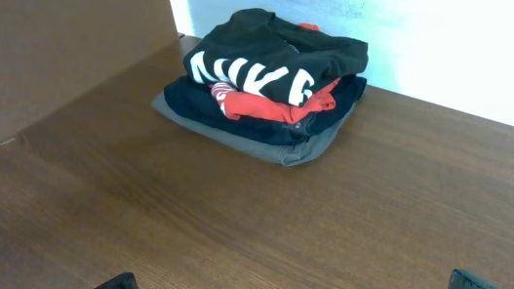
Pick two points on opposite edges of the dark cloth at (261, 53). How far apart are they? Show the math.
Physical size ≈ 23.8 cm
Edges: (202, 39), (348, 75)
Apparent size = √((348 - 202)² + (75 - 39)²) = 150 px
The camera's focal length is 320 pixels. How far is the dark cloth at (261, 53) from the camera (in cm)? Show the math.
Depth = focal length × physical size / apparent size = 320 × 23.8 / 150 = 50.8 cm
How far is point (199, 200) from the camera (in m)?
0.413
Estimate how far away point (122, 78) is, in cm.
61.3
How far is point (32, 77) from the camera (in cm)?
49.6
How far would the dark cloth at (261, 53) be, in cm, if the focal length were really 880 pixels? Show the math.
Depth = focal length × physical size / apparent size = 880 × 23.8 / 150 = 139.6 cm
